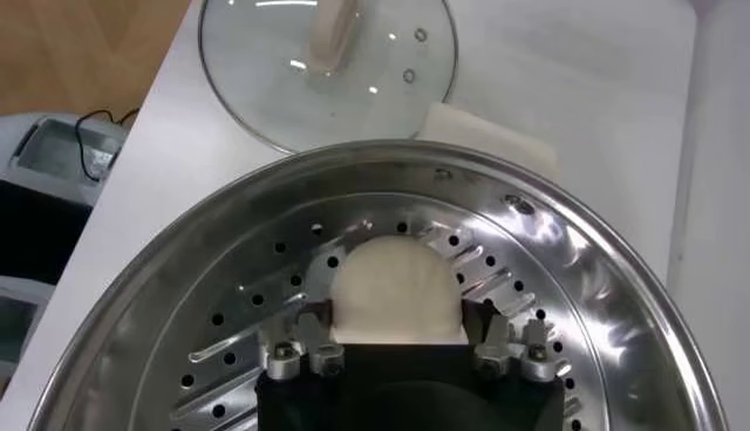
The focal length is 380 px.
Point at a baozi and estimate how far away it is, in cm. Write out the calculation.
Position in the image: (395, 293)
Opposite edges: (331, 289), (461, 289)
Apparent size = 461 − 331 = 130 px
Real size ≈ 7.8 cm
Distance = focal length × real size ÷ apparent size = 380 × 7.8 ÷ 130 = 22.8 cm
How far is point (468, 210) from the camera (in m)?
0.248
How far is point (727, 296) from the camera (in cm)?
36.7
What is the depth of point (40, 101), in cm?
101.1
